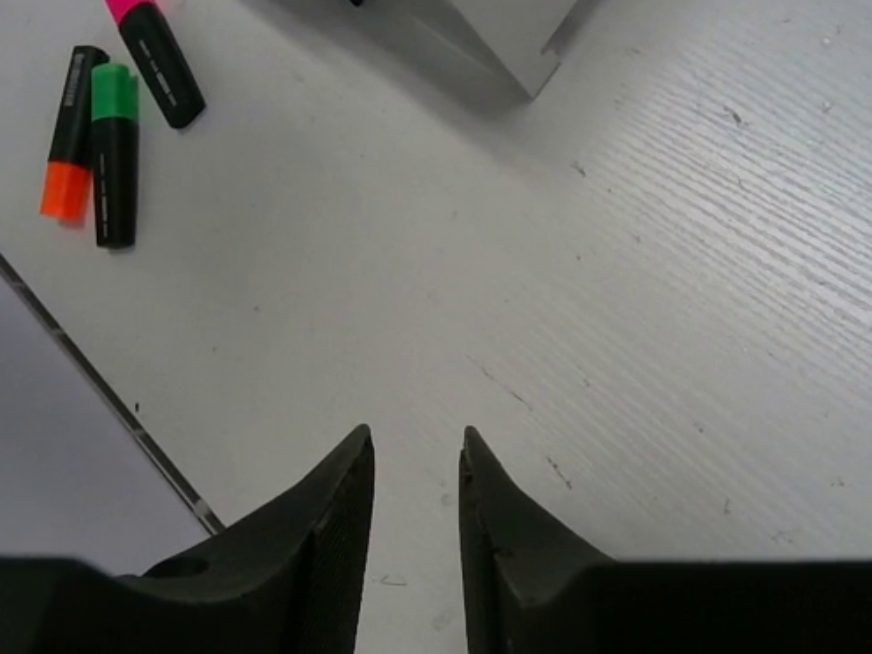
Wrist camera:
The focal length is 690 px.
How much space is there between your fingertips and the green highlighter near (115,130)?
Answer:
About 34.0 cm from the green highlighter near (115,130).
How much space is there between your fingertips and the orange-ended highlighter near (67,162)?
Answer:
About 36.6 cm from the orange-ended highlighter near (67,162).
